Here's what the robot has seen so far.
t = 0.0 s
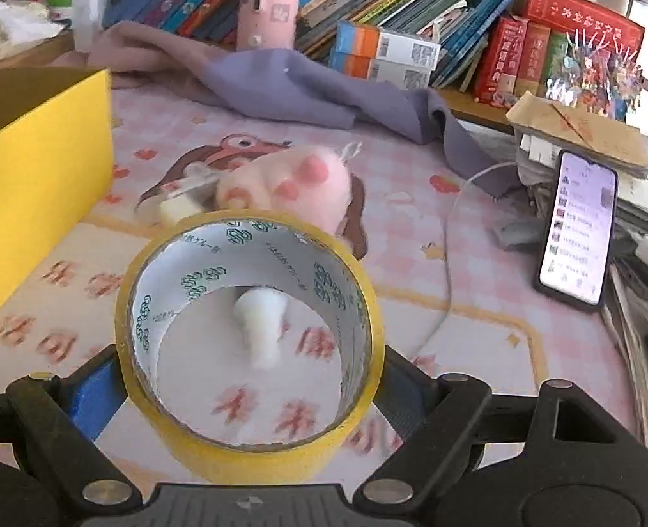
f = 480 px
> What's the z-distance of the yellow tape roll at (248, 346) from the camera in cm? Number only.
30.3
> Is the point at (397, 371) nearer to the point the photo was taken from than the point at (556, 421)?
no
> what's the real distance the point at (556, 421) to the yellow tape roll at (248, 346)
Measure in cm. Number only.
24.1
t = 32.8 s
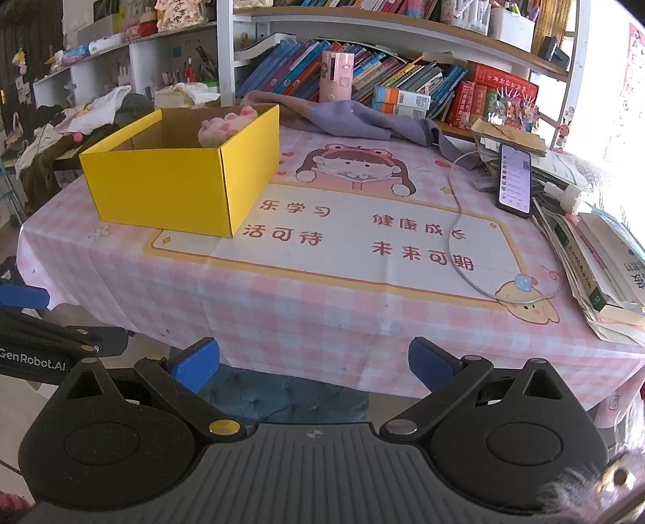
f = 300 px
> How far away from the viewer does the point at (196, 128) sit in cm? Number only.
46.6
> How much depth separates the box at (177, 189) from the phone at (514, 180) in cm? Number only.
14.3
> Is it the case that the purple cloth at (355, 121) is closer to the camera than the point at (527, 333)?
no
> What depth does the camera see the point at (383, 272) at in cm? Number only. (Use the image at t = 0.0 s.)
38.7
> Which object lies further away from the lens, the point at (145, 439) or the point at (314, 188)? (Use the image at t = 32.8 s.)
point at (314, 188)
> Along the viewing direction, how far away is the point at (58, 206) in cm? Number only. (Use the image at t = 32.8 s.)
41.8
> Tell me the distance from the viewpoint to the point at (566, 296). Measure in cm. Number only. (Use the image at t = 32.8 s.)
30.8
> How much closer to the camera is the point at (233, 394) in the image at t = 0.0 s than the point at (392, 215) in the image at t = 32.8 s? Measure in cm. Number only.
13.9
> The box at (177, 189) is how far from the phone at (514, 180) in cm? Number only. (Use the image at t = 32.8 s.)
56.4
